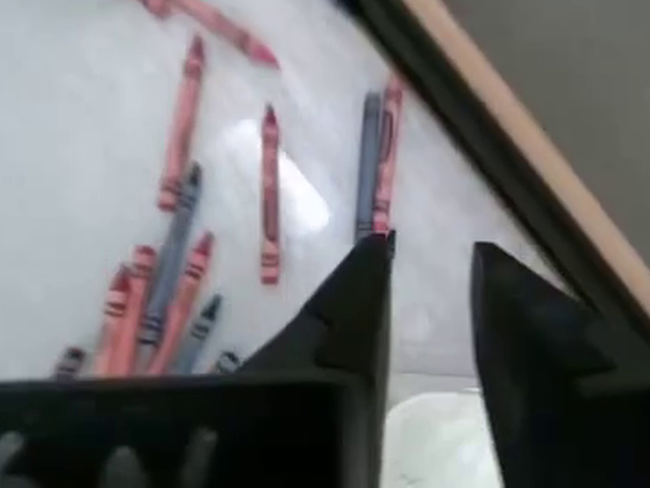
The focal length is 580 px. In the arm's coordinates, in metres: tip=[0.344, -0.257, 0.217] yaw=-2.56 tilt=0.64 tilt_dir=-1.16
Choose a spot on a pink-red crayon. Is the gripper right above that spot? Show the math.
Pink-red crayon: pixel (179, 145)
Going straight down, the gripper lands at: (347, 304)
Gap right in the image: about -0.086 m
Gap up in the image: about 0.076 m
Image right, in the arm's axes = (cos(yaw), sin(yaw)) = (cos(-2.56), sin(-2.56)) = (-0.836, -0.549)
Image up, in the arm's axes = (-sin(yaw), cos(yaw)) = (0.549, -0.836)
Move = gap right * image right + gap up * image up = -0.086 * (-0.836, -0.549) + 0.076 * (0.549, -0.836) = (0.114, -0.016) m
Target = tip + move = (0.344, -0.257) + (0.114, -0.016) = (0.458, -0.273) m
Distance to move = sqrt(0.114^2 + (-0.016)^2) = 0.115 m
Lined up (within 0.02 m)? 0.115 >= 0.02, so no
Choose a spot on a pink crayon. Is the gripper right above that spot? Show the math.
Pink crayon: pixel (270, 131)
Going straight down, the gripper lands at: (347, 304)
Gap right in the image: about -0.042 m
Gap up in the image: about 0.086 m
Image right, in the arm's axes = (cos(yaw), sin(yaw)) = (cos(-2.56), sin(-2.56)) = (-0.836, -0.549)
Image up, in the arm's axes = (-sin(yaw), cos(yaw)) = (0.549, -0.836)
Move = gap right * image right + gap up * image up = -0.042 * (-0.836, -0.549) + 0.086 * (0.549, -0.836) = (0.082, -0.049) m
Target = tip + move = (0.344, -0.257) + (0.082, -0.049) = (0.426, -0.306) m
Distance to move = sqrt(0.082^2 + (-0.049)^2) = 0.096 m
Lined up (within 0.02 m)? 0.096 >= 0.02, so no
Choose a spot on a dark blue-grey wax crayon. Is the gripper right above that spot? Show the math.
Dark blue-grey wax crayon: pixel (374, 102)
Going straight down, the gripper lands at: (347, 304)
Gap right in the image: about 0.011 m
Gap up in the image: about 0.104 m
Image right, in the arm's axes = (cos(yaw), sin(yaw)) = (cos(-2.56), sin(-2.56)) = (-0.836, -0.549)
Image up, in the arm's axes = (-sin(yaw), cos(yaw)) = (0.549, -0.836)
Move = gap right * image right + gap up * image up = 0.011 * (-0.836, -0.549) + 0.104 * (0.549, -0.836) = (0.048, -0.093) m
Target = tip + move = (0.344, -0.257) + (0.048, -0.093) = (0.392, -0.350) m
Distance to move = sqrt(0.048^2 + (-0.093)^2) = 0.105 m
Lined up (within 0.02 m)? 0.105 >= 0.02, so no
